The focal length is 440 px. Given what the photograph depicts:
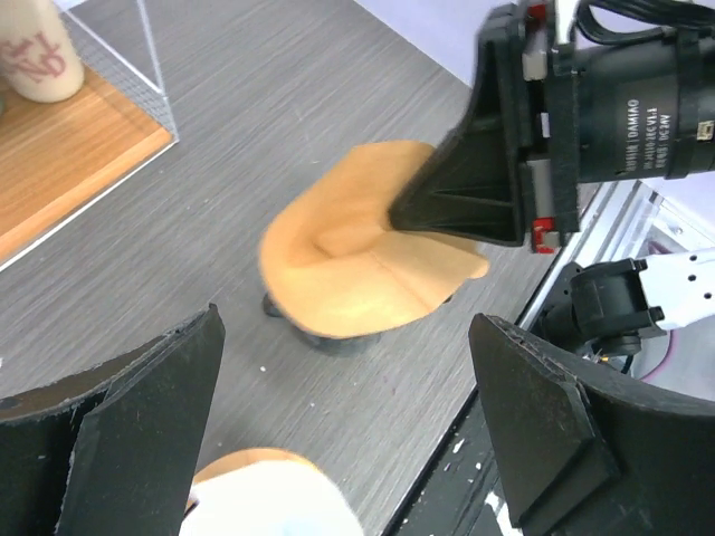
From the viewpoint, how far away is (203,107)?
55.4 cm

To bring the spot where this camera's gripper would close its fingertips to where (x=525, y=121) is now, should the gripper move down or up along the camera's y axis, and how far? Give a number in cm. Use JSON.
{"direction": "up", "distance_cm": 7.8}

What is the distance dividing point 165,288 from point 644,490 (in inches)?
18.29

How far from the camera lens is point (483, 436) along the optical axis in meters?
0.468

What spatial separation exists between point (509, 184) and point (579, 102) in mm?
49

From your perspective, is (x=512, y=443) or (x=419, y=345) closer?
(x=512, y=443)

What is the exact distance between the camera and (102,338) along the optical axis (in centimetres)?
42.8

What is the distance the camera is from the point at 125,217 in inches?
18.86

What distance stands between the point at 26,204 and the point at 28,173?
3.8cm

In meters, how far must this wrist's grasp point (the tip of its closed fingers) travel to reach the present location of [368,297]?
0.062

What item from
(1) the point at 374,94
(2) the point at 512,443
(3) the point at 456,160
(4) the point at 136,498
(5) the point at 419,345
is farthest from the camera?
(1) the point at 374,94

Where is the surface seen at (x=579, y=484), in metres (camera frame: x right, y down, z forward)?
(0.040, 0.039, 0.079)

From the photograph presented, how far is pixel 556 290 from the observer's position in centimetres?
54.7

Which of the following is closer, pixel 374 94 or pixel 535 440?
pixel 535 440

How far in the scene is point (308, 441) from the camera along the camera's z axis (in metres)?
0.431

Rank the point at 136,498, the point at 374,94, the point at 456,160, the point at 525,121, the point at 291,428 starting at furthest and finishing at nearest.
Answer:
the point at 374,94
the point at 291,428
the point at 456,160
the point at 525,121
the point at 136,498

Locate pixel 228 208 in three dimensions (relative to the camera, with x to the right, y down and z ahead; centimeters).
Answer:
(-15.1, -7.2, 50.8)

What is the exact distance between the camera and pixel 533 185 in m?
0.185

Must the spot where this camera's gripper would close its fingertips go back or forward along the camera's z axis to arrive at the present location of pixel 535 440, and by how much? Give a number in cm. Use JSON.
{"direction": "back", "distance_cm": 5.2}

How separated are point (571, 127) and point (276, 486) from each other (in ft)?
0.687

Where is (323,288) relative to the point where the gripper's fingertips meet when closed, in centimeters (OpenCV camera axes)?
(-1.3, -0.9, 6.0)

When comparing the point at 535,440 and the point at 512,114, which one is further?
the point at 512,114

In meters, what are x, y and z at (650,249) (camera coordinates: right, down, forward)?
(0.414, -0.029, 0.615)

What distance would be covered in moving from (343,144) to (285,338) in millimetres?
270

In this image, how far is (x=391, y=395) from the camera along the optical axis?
465mm

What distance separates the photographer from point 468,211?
230mm

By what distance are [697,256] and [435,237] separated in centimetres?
28.0
